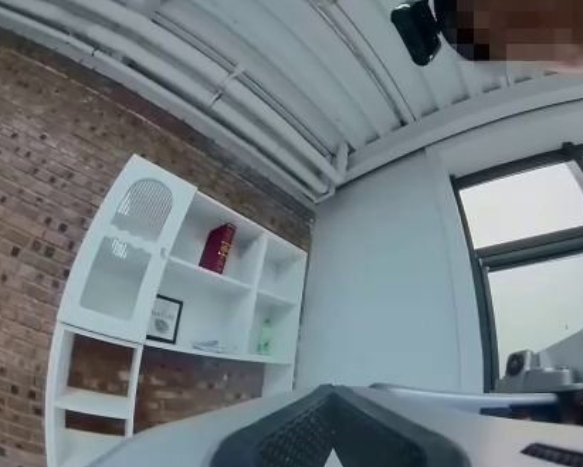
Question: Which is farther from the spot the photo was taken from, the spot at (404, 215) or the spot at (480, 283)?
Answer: the spot at (404, 215)

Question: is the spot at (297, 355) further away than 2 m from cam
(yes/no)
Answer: no

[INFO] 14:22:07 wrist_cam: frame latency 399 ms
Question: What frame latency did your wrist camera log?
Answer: The logged frame latency was 399 ms.

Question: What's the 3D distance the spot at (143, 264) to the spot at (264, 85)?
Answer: 1.430 m

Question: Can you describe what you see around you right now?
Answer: I'm looking up at a tilted view of a room with a brick wall on the left, a white wall ahead and a window on the right. A white shelving unit against the bricks holds a few things, including a dark red book, a framed picture and a green bottle. White pipes run along the ceiling, and part of a black gripper shows at the bottom.

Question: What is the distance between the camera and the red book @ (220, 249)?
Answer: 1.015 m

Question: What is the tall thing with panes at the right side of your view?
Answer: It is a window with a dark frame.

